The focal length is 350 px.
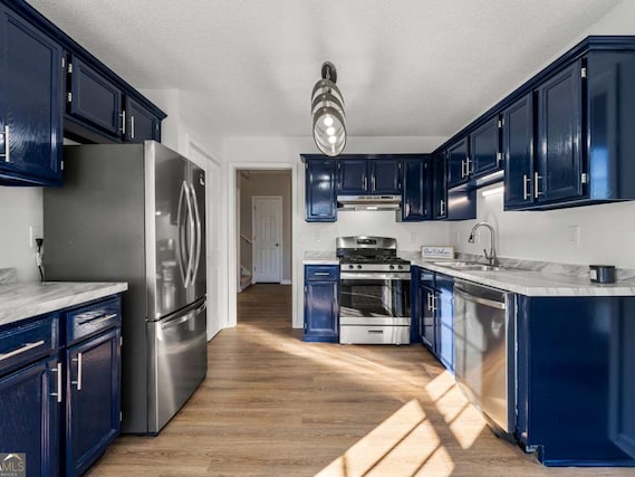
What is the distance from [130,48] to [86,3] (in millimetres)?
469

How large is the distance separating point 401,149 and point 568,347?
10.7 ft

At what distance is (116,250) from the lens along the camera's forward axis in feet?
6.72

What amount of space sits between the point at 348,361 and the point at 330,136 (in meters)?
2.23

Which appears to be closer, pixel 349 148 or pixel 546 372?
pixel 546 372

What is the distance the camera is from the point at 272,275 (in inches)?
344

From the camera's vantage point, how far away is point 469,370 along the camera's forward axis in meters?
2.46

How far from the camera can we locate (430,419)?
233cm

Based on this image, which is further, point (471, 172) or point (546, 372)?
point (471, 172)

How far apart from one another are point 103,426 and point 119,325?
1.68 feet

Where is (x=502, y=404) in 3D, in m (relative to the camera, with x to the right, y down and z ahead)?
(1.08, 0.97, 2.05)

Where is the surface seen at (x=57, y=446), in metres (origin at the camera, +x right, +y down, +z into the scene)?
(-1.14, 0.91, 1.51)

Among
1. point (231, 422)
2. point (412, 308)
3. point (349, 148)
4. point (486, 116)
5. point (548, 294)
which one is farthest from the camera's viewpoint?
point (349, 148)

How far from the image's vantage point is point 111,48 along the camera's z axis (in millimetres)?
2389

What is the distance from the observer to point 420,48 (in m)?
2.40

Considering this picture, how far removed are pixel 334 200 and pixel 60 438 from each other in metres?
3.37

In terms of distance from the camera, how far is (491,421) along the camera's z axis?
2.19 meters

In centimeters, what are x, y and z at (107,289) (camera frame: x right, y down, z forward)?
(-109, 27, 180)

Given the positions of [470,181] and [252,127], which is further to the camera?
[252,127]

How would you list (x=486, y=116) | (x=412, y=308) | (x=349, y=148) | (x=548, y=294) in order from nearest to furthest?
(x=548, y=294) → (x=486, y=116) → (x=412, y=308) → (x=349, y=148)

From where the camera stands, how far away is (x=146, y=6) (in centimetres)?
195

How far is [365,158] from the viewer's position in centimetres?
428

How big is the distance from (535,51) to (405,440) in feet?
8.92
